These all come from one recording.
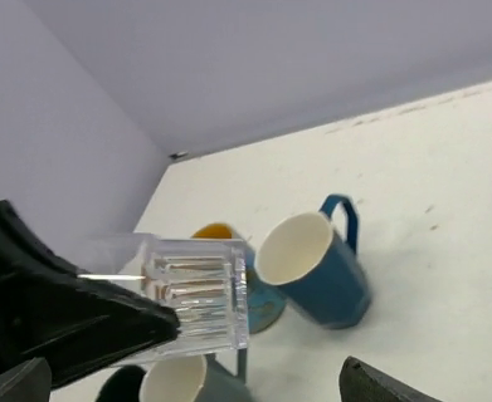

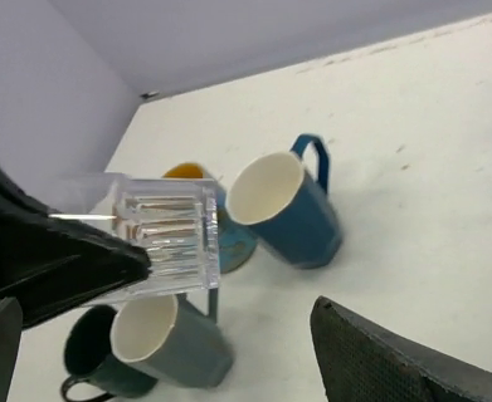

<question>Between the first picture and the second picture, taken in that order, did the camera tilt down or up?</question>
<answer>down</answer>
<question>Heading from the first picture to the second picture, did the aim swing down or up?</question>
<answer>down</answer>
